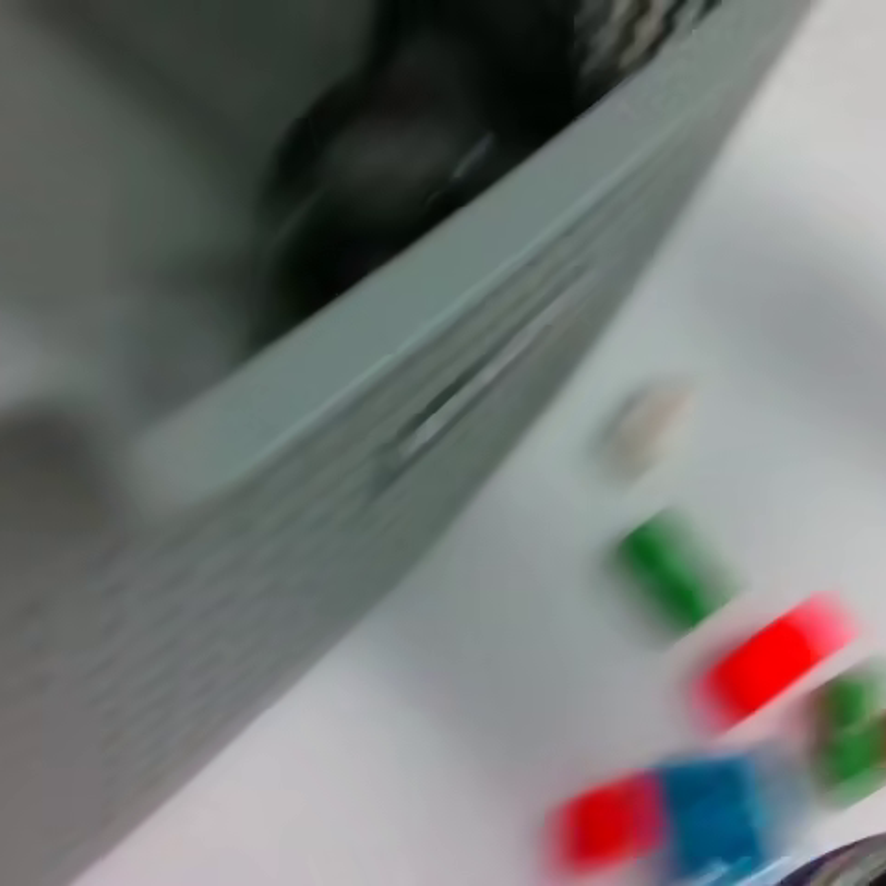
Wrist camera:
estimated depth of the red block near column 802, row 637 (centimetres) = 33.7
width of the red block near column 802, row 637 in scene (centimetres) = 1.6
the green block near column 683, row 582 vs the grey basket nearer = grey basket
